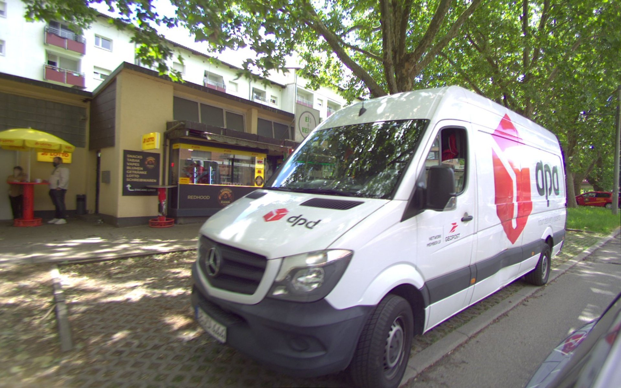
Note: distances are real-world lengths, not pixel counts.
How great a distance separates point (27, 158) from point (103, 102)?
8.64 feet

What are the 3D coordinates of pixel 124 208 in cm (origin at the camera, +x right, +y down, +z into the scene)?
(-493, 48, 867)

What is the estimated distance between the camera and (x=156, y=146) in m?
9.12

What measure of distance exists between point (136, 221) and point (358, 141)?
7.19 m

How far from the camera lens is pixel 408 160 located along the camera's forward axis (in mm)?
2557

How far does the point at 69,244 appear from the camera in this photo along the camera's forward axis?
6.29 m

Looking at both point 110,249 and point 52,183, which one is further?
point 52,183

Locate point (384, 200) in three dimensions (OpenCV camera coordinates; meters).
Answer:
(0.56, 0.07, 2.31)

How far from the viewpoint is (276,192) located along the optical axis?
3.02 meters

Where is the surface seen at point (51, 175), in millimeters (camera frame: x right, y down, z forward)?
(-7017, -403, 8854)

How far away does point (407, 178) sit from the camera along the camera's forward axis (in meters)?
2.53

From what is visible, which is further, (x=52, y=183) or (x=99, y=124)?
(x=99, y=124)

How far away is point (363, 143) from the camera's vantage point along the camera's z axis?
14.4 ft

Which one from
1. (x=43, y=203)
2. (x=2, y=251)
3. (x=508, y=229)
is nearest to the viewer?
(x=508, y=229)

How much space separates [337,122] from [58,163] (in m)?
8.98

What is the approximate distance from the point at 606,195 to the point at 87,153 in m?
37.8

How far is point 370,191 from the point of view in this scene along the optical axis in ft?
7.85

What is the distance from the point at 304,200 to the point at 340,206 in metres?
0.34

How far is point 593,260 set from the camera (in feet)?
22.9

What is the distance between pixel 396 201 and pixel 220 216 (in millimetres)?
1520

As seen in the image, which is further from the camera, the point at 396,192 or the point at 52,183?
the point at 52,183

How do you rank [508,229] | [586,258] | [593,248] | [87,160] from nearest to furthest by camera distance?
[508,229] < [586,258] < [593,248] < [87,160]

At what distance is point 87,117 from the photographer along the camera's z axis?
403 inches
